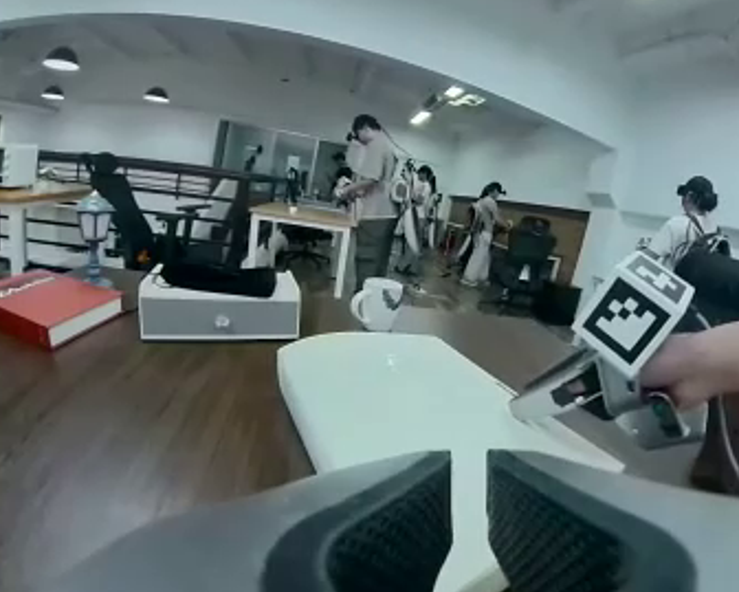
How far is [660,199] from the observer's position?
220.6 centimetres

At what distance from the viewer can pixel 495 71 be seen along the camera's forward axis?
7.864ft

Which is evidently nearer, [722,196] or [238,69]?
[722,196]

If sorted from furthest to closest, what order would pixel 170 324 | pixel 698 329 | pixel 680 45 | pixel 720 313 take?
pixel 680 45
pixel 720 313
pixel 170 324
pixel 698 329

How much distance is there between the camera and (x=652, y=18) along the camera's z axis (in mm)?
1665

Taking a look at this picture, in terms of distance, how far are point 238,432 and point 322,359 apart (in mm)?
122

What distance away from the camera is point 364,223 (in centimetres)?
262.4

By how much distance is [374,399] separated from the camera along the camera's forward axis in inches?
13.38

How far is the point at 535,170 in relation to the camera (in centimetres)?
383.5

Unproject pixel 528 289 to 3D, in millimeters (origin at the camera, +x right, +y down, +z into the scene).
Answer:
(1635, -63, 3151)

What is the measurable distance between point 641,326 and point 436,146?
547.5cm

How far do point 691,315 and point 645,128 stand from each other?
3672 millimetres

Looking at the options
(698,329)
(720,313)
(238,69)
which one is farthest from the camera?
(238,69)

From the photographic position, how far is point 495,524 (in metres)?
0.091

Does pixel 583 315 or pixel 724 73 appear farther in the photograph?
pixel 724 73

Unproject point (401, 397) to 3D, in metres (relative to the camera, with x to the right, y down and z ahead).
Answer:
(0.031, 0.109, 0.349)

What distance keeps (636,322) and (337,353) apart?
33.2 cm

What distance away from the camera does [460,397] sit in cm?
35.5

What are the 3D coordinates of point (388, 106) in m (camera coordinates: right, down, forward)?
(0.174, -2.971, 4.834)

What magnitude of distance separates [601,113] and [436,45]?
1840 millimetres

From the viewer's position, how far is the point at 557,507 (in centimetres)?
6.3

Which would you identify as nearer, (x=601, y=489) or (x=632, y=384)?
(x=601, y=489)

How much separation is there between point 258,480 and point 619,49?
4249 mm
